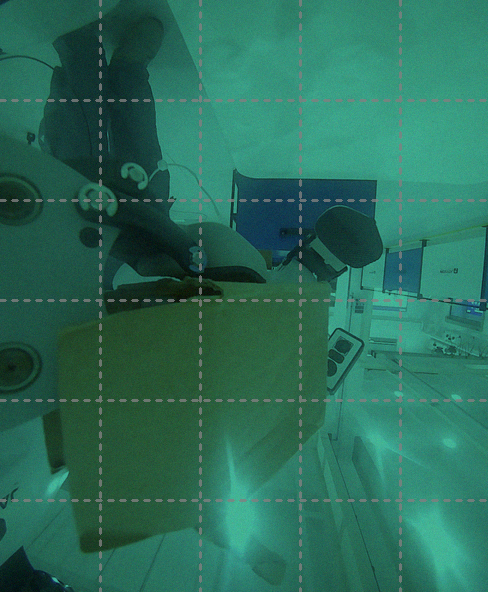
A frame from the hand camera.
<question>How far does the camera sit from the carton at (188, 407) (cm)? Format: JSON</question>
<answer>{"estimate_cm": 6}</answer>
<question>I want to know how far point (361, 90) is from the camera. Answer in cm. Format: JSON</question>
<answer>{"estimate_cm": 28}</answer>
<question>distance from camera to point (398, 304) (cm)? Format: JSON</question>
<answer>{"estimate_cm": 618}</answer>
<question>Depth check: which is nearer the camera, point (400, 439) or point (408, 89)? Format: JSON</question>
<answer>{"estimate": "point (408, 89)"}</answer>
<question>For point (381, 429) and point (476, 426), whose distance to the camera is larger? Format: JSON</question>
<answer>{"estimate": "point (381, 429)"}</answer>
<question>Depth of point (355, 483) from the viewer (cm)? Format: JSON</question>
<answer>{"estimate_cm": 426}</answer>
